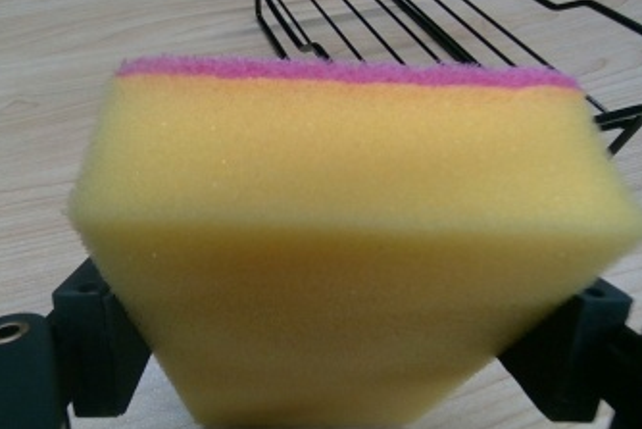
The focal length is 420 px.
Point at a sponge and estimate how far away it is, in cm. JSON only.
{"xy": [345, 218], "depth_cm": 4.3}
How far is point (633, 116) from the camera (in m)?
0.166
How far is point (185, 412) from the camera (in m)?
0.139
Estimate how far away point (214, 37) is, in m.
0.273
